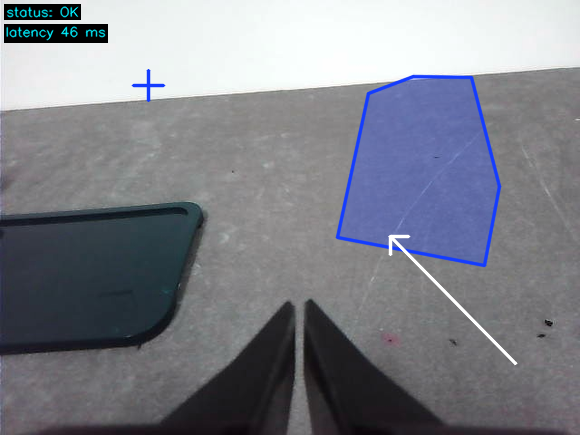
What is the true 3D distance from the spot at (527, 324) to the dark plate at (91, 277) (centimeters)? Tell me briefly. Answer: Approximately 30.7 centimetres.
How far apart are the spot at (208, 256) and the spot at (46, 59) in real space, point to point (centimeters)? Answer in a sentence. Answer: That's roughly 54.1 centimetres.
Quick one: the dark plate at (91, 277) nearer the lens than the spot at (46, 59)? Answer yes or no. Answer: Yes
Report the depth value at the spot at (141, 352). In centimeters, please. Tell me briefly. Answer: 25.7 centimetres, roughly.
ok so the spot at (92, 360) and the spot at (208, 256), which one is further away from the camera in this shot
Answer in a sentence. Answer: The spot at (208, 256) is the more distant one.
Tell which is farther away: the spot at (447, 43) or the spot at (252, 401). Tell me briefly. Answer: The spot at (447, 43).
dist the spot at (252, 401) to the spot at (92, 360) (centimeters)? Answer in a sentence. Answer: My estimate is 22.5 centimetres.
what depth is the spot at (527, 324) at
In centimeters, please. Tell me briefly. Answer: 25.2 centimetres.
